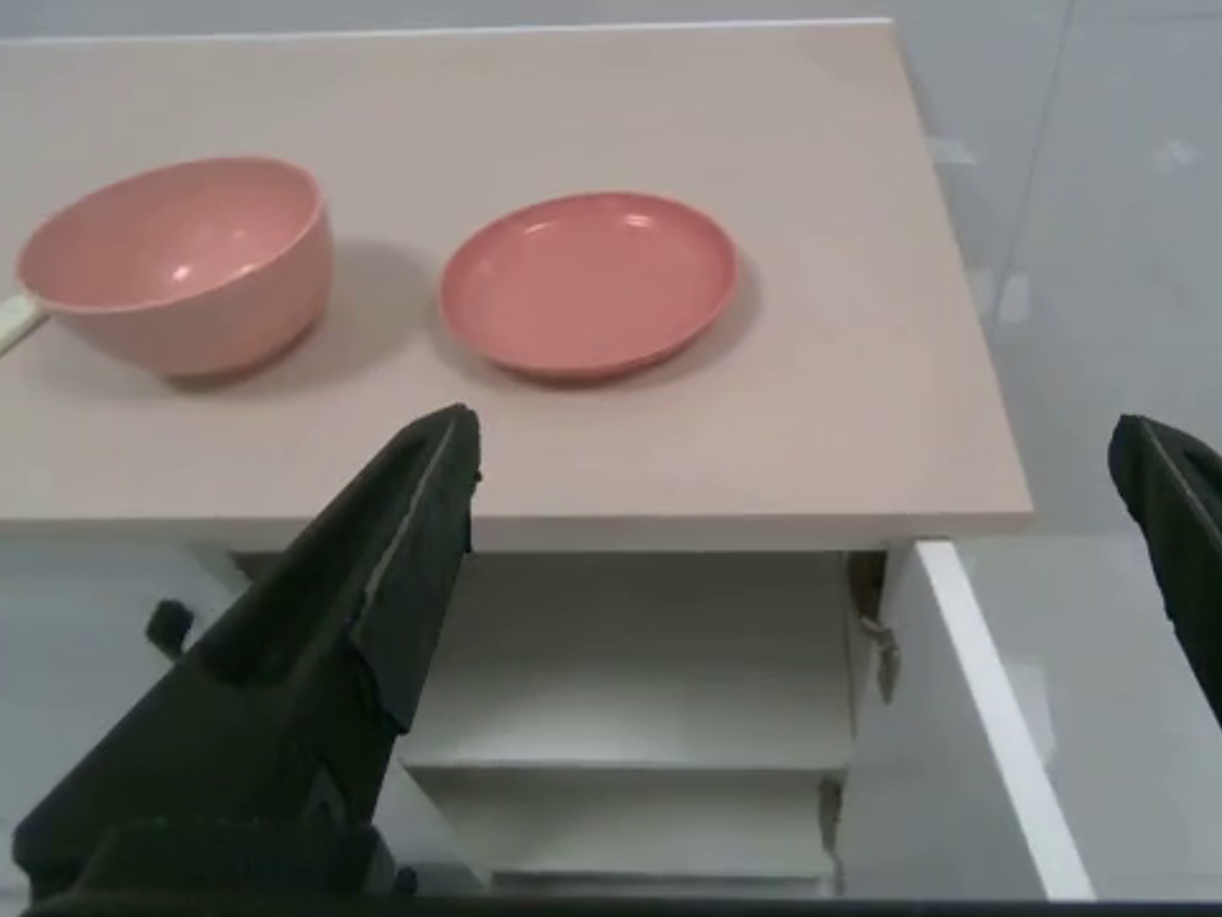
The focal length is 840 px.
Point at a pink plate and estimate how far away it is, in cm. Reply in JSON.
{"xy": [589, 281], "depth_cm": 49.4}
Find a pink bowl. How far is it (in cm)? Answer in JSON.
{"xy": [179, 261], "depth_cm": 48.5}
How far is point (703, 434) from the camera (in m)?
0.409
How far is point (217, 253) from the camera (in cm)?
49.1
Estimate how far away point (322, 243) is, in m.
0.443
